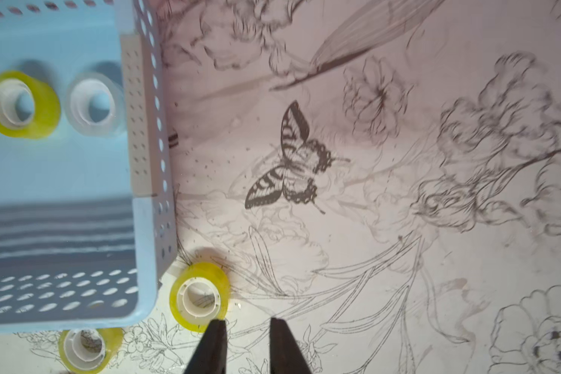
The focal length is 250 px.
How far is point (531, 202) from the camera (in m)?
0.205
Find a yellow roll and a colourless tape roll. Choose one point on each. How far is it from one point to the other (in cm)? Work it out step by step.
Yellow roll: at (13, 83), depth ≈ 20.3 cm
Colourless tape roll: at (91, 85), depth ≈ 20.4 cm
Difference across the image ≈ 6.3 cm
Depth difference = 20.4 − 20.3 = 0.1 cm
Distance = √(difference across the image² + depth difference²) = √(6.3² + 0.1²) = 6.3 cm
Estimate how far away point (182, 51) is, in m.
0.213
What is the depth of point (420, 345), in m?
0.215
